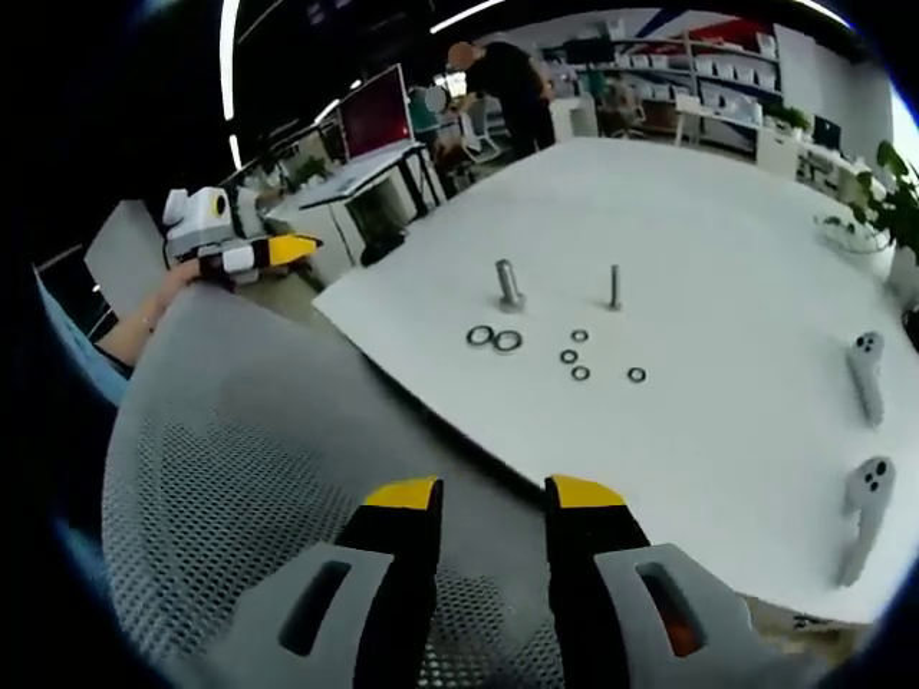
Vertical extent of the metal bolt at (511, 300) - 2.5 inches.
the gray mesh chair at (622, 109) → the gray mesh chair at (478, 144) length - 111.1 inches.
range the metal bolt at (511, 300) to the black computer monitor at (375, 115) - 30.0 inches.
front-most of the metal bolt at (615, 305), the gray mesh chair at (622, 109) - The metal bolt.
